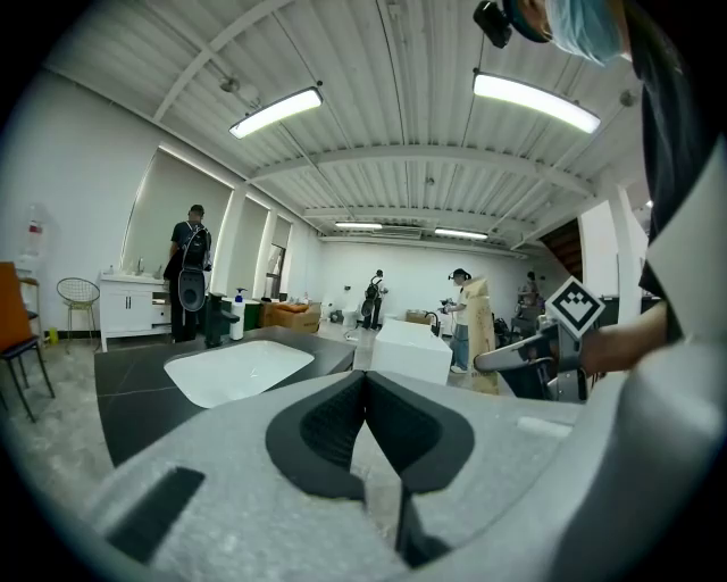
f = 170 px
Tell me how far into the scene the point at (460, 176) sits, measured from the camera.
Roughly 7.5 ft from the viewpoint.
How far is it from the point at (334, 248) over to the point at (411, 244)?
Looks like 7.7 ft.
Is the point at (349, 210) more distant from the camera than 6.3 ft? True or false?
True
Need the closer of the point at (411, 244) and the point at (354, 180) to the camera.
It's the point at (354, 180).
The point at (437, 266) is how far from the camera?
Roughly 15.0 ft.
